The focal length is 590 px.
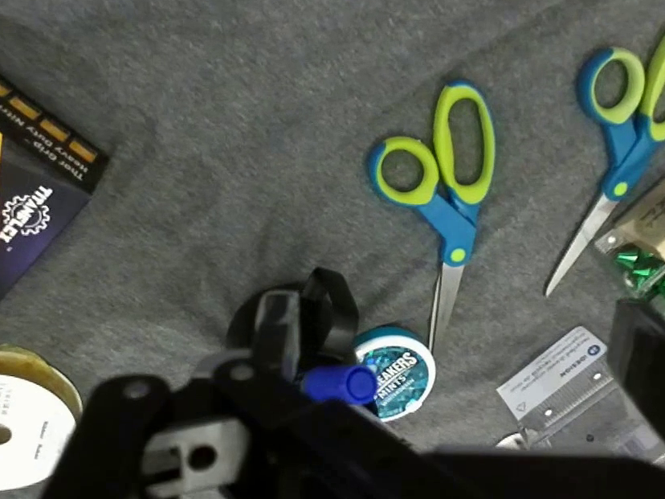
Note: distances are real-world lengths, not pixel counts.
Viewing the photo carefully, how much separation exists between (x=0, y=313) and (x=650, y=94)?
0.440 metres

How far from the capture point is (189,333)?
0.410 metres

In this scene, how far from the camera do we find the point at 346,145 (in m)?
0.369

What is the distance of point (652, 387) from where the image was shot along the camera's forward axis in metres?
0.138

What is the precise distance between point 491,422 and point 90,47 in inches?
16.14

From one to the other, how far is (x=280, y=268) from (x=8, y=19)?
0.676ft

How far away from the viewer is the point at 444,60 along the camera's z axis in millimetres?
358

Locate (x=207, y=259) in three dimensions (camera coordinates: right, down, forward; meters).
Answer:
(-0.081, 0.007, 0.387)

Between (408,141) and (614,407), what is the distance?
30.7 centimetres

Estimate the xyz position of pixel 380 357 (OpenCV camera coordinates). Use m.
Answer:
(0.035, 0.078, 0.423)

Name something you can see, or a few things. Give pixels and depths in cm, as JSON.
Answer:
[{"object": "blue cap", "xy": [340, 384], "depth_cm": 25.7}, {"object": "mint tin", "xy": [397, 374], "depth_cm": 43.3}]

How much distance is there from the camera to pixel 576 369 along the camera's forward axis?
1.433ft

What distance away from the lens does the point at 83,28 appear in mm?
317

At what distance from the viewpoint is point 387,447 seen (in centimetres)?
8.7

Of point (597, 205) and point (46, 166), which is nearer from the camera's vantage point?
point (46, 166)

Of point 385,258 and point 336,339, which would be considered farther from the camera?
point 385,258

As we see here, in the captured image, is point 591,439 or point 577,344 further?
point 591,439

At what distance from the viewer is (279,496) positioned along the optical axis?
0.098 m
